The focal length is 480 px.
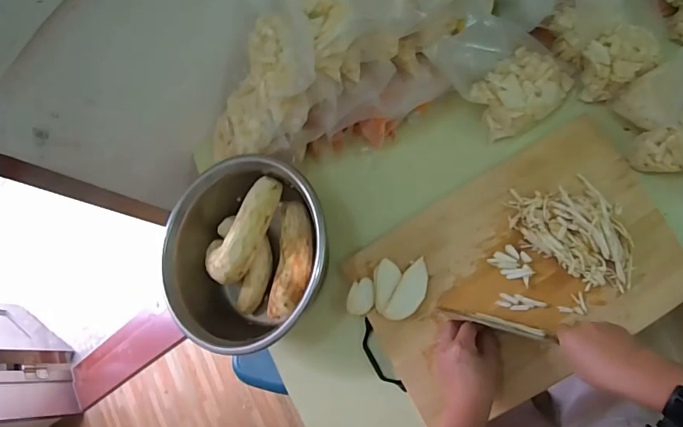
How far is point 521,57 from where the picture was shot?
0.568 metres

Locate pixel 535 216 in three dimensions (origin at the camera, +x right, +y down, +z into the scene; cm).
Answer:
(22.8, -0.1, 53.2)

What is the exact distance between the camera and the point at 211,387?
1.467 m

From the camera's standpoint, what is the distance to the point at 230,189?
28.28 inches

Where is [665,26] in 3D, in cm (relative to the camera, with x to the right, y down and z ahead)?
(44.0, -28.5, 52.3)

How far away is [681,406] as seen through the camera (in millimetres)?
305

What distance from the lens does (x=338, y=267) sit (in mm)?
647

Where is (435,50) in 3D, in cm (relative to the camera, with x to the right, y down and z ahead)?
(10.6, -19.5, 53.5)

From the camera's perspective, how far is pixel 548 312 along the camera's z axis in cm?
51.9

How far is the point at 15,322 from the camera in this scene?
1986mm

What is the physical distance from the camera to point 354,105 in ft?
1.999

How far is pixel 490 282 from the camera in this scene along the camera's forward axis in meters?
0.552
